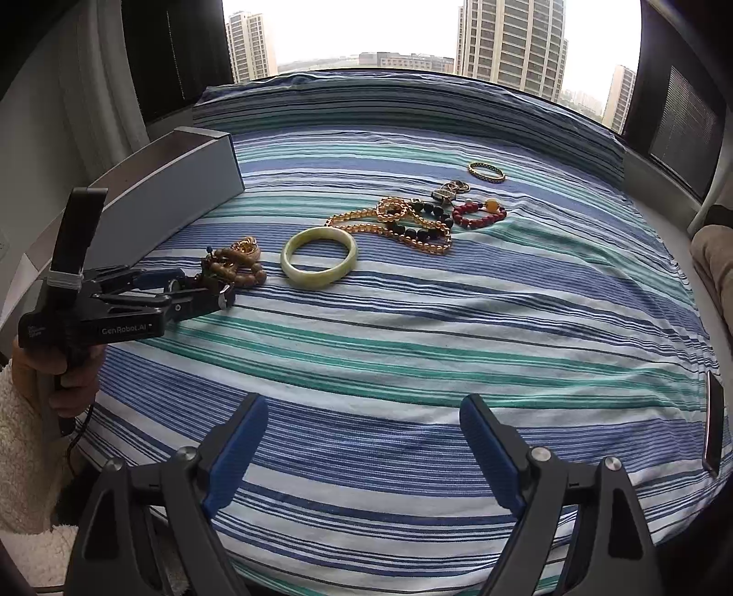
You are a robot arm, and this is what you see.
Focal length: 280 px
> Work out which of the point at (511, 500) and the point at (568, 405) is closer to the camera.
[A] the point at (511, 500)
[B] the point at (568, 405)
A
> which is nearer, the point at (182, 169) or the point at (197, 123)
[A] the point at (197, 123)
[B] the point at (182, 169)
B
> What's the range from the camera to the point at (183, 389)?
[A] 444 mm
[B] 195 mm
[C] 294 mm
[D] 129 mm
B
> Which object lies further away from the lens, the point at (236, 309) or the point at (326, 152)?
[A] the point at (236, 309)
[B] the point at (326, 152)
B
> Taking depth into account, what's the distance between the point at (182, 169) and the point at (326, 152)?
[A] 153 mm
[B] 92 mm
[C] 55 mm
[D] 257 mm
D
> Estimate the real-world distance between the point at (568, 405) and the point at (236, 309).
[A] 300 mm
[B] 186 mm
A
